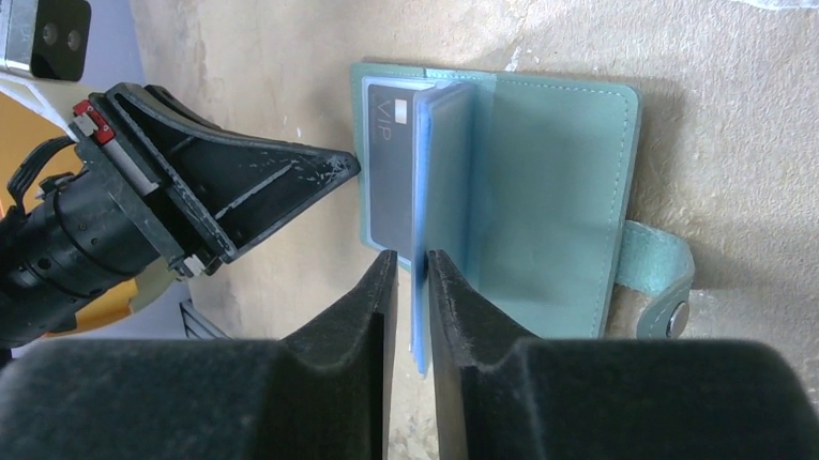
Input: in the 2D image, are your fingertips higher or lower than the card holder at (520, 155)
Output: The fingertips are lower in the 2D image.
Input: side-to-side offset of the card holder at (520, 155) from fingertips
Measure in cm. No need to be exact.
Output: Probably 4 centimetres to the right.
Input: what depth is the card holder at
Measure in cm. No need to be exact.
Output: Its depth is about 17 centimetres.
